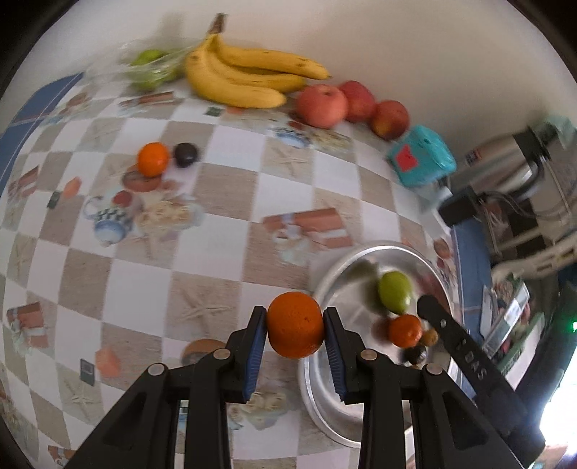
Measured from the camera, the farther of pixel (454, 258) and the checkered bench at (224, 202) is pixel (454, 258).
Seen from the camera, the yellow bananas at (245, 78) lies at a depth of 244 mm.
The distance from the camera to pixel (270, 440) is 160 mm.
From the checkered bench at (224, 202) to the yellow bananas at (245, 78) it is 208 mm.
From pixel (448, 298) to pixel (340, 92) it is 327 mm.
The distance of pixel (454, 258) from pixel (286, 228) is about 318 mm.
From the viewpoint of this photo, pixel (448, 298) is 245 mm away.
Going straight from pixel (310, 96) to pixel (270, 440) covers 412 mm.
